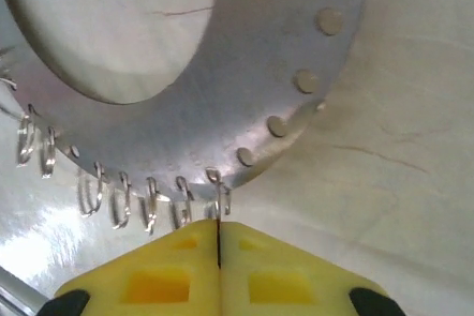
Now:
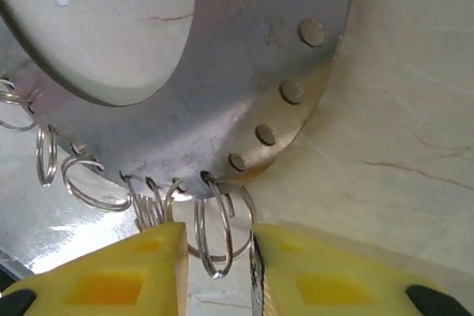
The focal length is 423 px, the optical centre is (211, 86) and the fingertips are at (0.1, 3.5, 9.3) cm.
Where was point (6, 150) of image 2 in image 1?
out of view
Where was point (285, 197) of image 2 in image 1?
[263, 179]
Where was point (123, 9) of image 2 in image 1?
[128, 2]
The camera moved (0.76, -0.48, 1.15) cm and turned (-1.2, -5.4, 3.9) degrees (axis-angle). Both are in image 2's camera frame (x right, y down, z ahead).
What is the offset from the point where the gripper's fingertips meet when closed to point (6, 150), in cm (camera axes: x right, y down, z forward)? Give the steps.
In image 1: out of view, so can't triangulate
Estimated depth ≈ 18.3 cm
Right of the camera = (x − centre x) × depth / focal length = (6 − 211) × 18.3 / 423 = -8.9 cm
Down from the camera = (y − centre y) × depth / focal length = (150 − 86) × 18.3 / 423 = 2.8 cm
Offset = (right, down, depth) − fingertips = (-8.9, 2.8, 18.3) − (0.1, 3.5, 9.3) = (-9.0, -0.7, 9.0) cm
Between the fingers? no
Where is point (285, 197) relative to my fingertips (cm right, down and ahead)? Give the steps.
In image 1: (263, 179)
Lens distortion: small
Corrected for the turn = (263, 179) rotated by (1.2, 5.4, -3.9) degrees = (310, 166)
Parallax in y = 166 − 197 = -31 px
Pixels from centre = 166 − 86 = 80 px
Depth = (focal length × move down − pixels from centre × move ahead) / parallax = (423 × (-0.48) − 80 × 1.15) / (-31) = (-203.04 − 92) / (-31) = -295.04 / (-31) = 9.5 cm
Right of the camera = (x − centre x) × depth / focal length = (285 − 211) × 9.5 / 423 = 1.7 cm
Down from the camera = (y − centre y) × depth / focal length = (197 − 86) × 9.5 / 423 = 2.5 cm
Offset = (right, down, depth) − fingertips = (1.7, 2.5, 9.5) − (0.1, 3.5, 9.3) = (1.6, -1.0, 0.2) cm
Between the fingers? maybe
